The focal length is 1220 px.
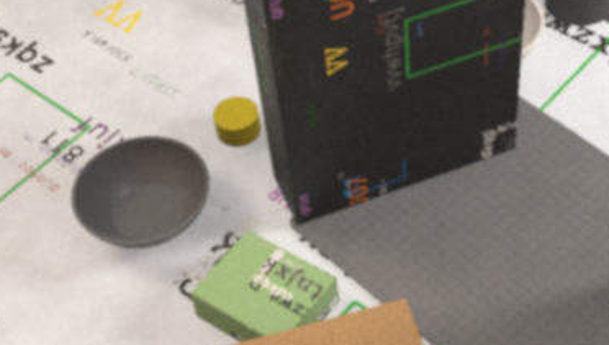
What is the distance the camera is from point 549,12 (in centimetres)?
103.0

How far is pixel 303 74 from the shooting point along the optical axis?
0.794 meters

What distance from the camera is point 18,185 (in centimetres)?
96.1

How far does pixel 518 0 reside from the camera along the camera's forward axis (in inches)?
32.19

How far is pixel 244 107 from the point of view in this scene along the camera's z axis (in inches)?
38.00

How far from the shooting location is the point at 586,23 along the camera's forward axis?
1016mm

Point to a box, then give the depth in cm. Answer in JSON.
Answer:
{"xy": [387, 15], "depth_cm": 78.3}

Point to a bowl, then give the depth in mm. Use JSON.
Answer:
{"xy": [141, 192], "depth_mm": 940}

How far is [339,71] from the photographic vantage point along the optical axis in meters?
0.804

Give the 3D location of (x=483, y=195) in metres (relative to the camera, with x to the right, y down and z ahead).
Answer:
(0.134, 0.017, 0.909)

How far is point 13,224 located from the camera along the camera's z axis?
0.935 m
